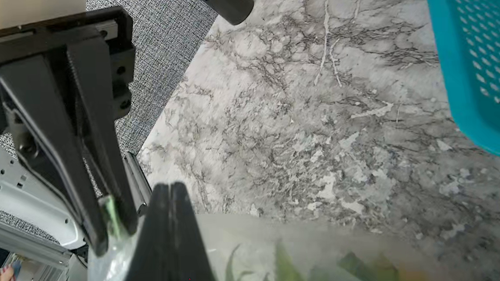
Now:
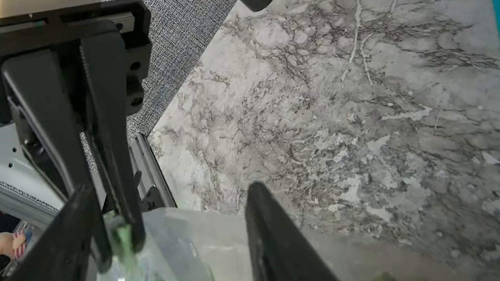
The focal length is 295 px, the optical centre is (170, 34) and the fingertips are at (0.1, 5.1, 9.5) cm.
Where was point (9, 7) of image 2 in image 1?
out of view
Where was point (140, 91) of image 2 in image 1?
[127, 94]
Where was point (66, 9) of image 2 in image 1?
[53, 19]
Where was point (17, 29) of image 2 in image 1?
[7, 40]
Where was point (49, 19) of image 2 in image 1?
[37, 30]
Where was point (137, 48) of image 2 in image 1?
[121, 53]
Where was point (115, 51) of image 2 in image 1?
[101, 55]
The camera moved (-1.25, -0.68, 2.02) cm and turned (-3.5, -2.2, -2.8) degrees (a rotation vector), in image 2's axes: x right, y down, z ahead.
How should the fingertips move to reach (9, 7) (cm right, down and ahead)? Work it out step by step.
Same point in image 1: out of view, so can't triangulate
Depth by eye: about 13.5 cm
Right of the camera = (x - centre x) * depth / focal length = (9 - 170) * 13.5 / 295 = -7.4 cm
Down from the camera = (y - centre y) * depth / focal length = (7 - 34) * 13.5 / 295 = -1.2 cm
From the fingertips = (right, down, depth) - fingertips = (-7.4, -1.2, 13.5) - (0.1, 5.1, 9.5) = (-7.5, -6.3, 4.0) cm
Between the fingers? no
